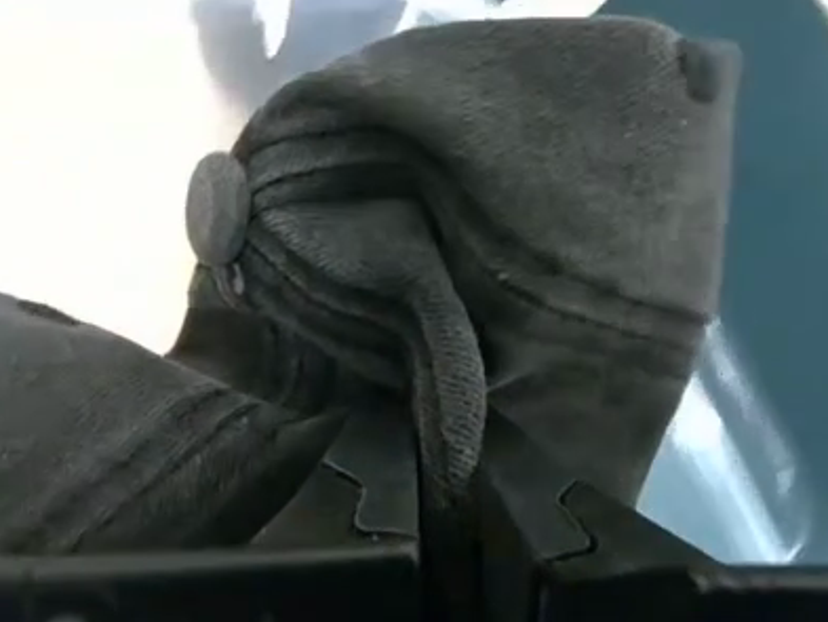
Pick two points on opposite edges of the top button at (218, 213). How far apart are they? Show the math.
Real span ≈ 1.8 cm
Endpoints: (218, 152), (218, 266)
Span in pixels = 266 - 152 = 114 px
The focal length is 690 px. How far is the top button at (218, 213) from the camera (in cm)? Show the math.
Distance = focal length * real span / span in pixels = 690 * 1.8 / 114 = 10.9 cm
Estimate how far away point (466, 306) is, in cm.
9.6
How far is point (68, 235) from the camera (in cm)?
27.7
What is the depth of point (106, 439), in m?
0.10
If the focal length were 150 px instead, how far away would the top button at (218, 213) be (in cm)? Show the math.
Distance = focal length * real span / span in pixels = 150 * 1.8 / 114 = 2.4 cm
